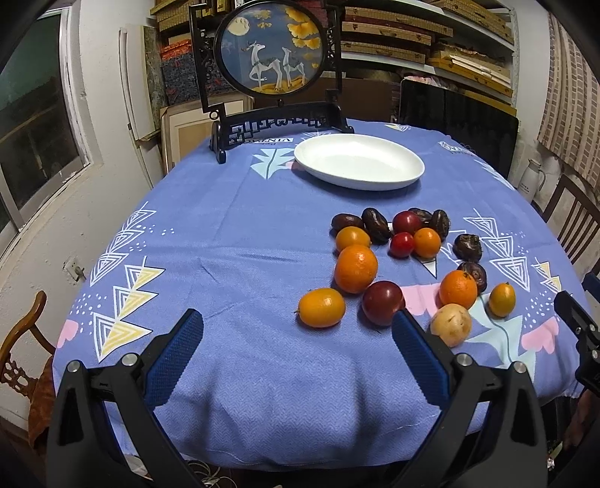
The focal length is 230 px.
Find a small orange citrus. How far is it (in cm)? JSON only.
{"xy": [321, 307], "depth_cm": 18.8}
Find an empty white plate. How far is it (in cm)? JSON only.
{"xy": [359, 161], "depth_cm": 45.0}
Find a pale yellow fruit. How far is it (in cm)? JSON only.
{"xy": [451, 324], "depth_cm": 16.0}
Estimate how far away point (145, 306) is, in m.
0.212
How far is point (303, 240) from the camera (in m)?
0.288
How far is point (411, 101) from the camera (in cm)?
101.6
